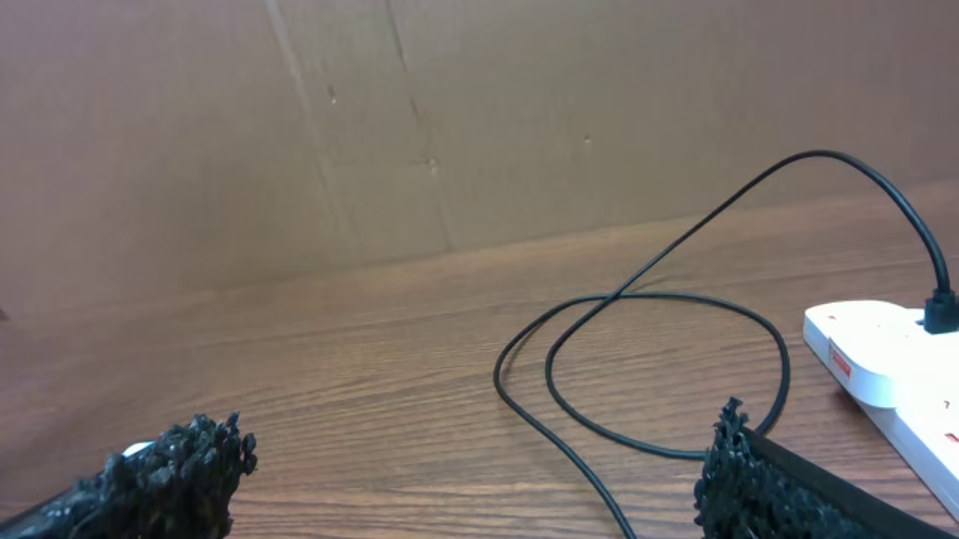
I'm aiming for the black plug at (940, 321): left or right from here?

right

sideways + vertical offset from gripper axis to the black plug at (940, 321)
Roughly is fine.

right: 24 cm; down: 6 cm

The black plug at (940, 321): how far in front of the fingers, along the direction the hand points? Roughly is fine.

15 cm

